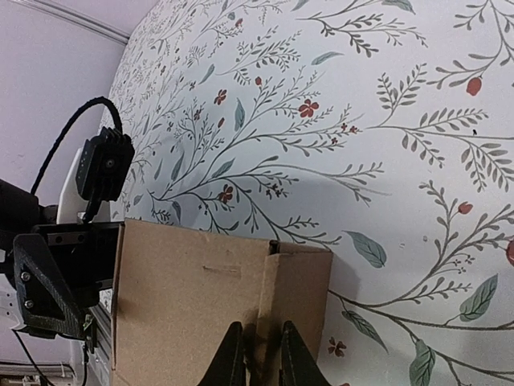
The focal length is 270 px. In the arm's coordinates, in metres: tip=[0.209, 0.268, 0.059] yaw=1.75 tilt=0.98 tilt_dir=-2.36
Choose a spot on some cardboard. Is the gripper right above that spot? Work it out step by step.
Cardboard: at (186, 283)
Where the gripper would land: (305, 321)
Gap right in the image ≈ -0.032 m
Gap up in the image ≈ 0.018 m
Image right, in the arm's axes = (cos(yaw), sin(yaw)) = (cos(1.75), sin(1.75)) = (-0.178, 0.984)
Image up, in the arm's axes = (-sin(yaw), cos(yaw)) = (-0.984, -0.178)
Move = gap right × image right + gap up × image up = -0.032 × (-0.178, 0.984) + 0.018 × (-0.984, -0.178) = (-0.012, -0.035) m
Target = tip + move = (0.209, 0.268) + (-0.012, -0.035) = (0.197, 0.233) m
Length of the move = √((-0.012)² + (-0.035)²) = 0.037 m
Lined up (within 0.02 m)? 0.037 ≥ 0.02, so no
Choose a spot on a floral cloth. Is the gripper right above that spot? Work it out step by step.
Floral cloth: at (341, 125)
Where the gripper would land: (305, 321)
Gap right in the image ≈ 0.022 m
Gap up in the image ≈ 0.103 m
Image right, in the arm's axes = (cos(yaw), sin(yaw)) = (cos(1.75), sin(1.75)) = (-0.178, 0.984)
Image up, in the arm's axes = (-sin(yaw), cos(yaw)) = (-0.984, -0.178)
Move = gap right × image right + gap up × image up = 0.022 × (-0.178, 0.984) + 0.103 × (-0.984, -0.178) = (-0.105, 0.003) m
Target = tip + move = (0.209, 0.268) + (-0.105, 0.003) = (0.104, 0.271) m
Length of the move = √((-0.105)² + 0.003²) = 0.105 m
Lined up (within 0.02 m)? 0.105 ≥ 0.02, so no
